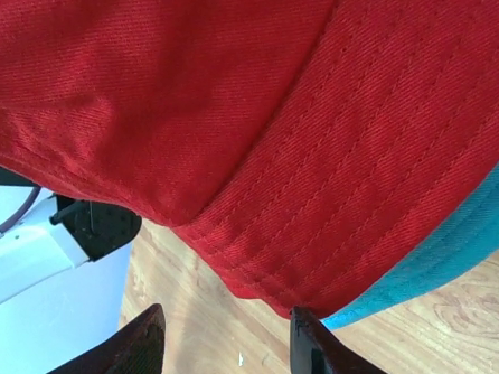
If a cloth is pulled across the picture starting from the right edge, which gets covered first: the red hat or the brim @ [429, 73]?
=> the brim
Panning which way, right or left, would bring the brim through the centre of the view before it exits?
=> right
